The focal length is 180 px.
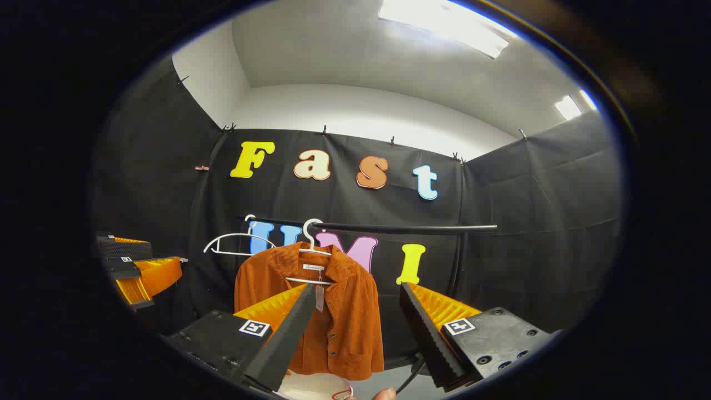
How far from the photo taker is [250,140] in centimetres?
110.2

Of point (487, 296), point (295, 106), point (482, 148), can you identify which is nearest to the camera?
point (487, 296)

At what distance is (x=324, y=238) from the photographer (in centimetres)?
101.6

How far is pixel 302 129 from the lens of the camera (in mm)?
1294

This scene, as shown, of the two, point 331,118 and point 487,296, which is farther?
point 331,118

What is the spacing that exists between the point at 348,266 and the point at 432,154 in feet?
4.501

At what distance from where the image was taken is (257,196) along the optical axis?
1.016 meters

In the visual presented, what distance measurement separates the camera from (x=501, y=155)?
1.056 meters

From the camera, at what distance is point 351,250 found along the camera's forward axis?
101.3cm

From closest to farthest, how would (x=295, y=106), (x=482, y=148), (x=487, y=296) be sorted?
(x=487, y=296) < (x=295, y=106) < (x=482, y=148)

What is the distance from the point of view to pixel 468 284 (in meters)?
0.937

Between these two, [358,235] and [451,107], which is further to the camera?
[451,107]

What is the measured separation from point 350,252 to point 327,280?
1.802ft

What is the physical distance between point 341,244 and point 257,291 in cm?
66.1

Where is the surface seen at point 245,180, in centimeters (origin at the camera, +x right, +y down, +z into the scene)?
(-75.4, -18.6, 102.1)

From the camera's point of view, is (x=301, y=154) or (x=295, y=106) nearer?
(x=301, y=154)

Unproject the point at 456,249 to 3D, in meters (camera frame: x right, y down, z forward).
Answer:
(0.739, 0.381, 1.132)

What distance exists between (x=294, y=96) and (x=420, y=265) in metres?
2.282

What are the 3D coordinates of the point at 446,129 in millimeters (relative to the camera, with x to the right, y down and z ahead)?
(1138, -1071, 1851)

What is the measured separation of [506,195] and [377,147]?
1089 mm

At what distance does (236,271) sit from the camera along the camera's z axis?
83.5 cm

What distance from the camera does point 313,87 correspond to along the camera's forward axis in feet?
5.672

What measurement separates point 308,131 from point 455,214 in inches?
53.94
